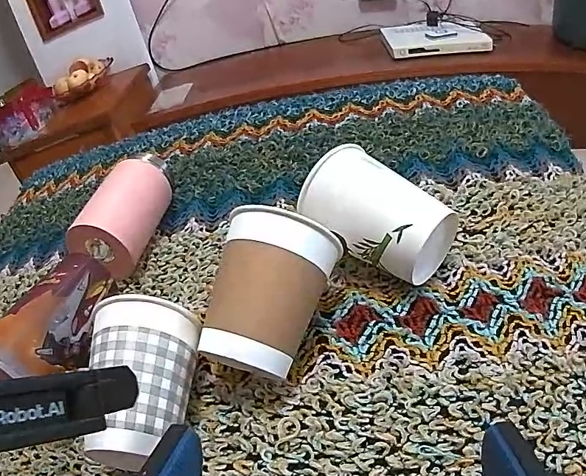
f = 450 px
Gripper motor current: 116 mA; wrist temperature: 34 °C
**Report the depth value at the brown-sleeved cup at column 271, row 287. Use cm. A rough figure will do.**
24cm

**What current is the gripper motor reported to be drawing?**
The gripper motor is drawing 116 mA.

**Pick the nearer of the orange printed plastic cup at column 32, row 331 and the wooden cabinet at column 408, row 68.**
The orange printed plastic cup

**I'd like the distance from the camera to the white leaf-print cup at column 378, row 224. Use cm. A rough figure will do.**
26cm

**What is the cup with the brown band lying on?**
It is lying on a multicoloured knitted cloth.

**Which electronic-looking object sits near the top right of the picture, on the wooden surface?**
A white box with cables

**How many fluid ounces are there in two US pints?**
There are 32 US fluid ounces in two US pints.

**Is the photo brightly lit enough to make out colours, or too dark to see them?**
Bright enough

